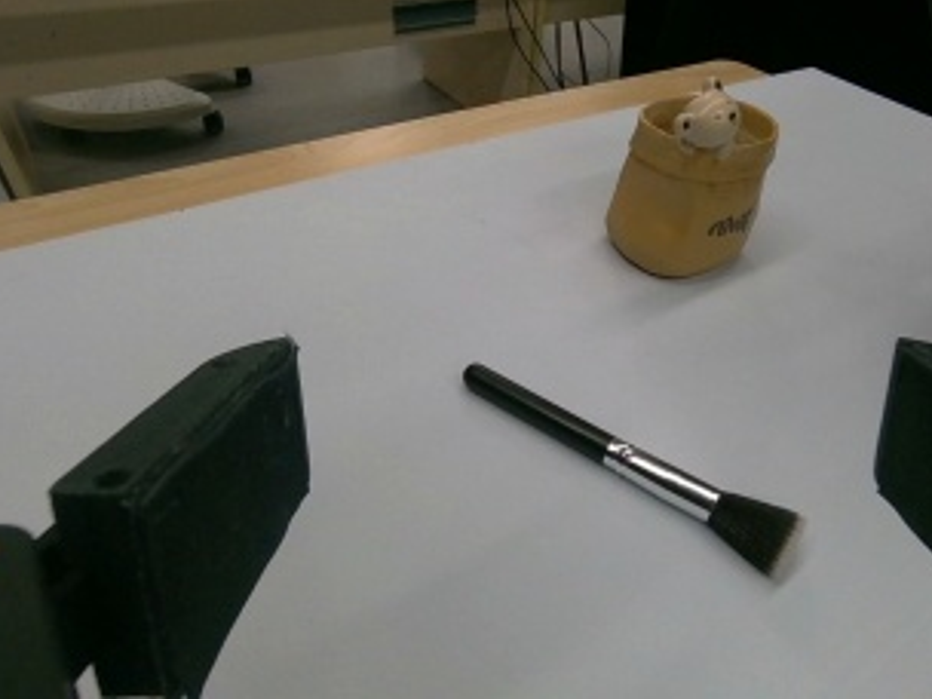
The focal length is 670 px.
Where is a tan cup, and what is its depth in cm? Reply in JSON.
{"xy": [685, 200], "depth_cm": 34.2}
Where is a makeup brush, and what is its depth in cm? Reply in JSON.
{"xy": [752, 522], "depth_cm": 23.8}
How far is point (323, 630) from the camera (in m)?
0.213
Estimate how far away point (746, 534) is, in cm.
23.7
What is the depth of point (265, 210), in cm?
40.2
